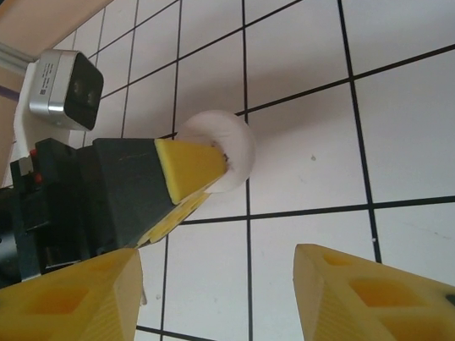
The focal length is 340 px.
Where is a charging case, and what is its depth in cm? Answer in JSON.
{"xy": [234, 142], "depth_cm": 18.6}
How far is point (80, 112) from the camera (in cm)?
20.3
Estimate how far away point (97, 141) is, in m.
0.17
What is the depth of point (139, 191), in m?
0.16
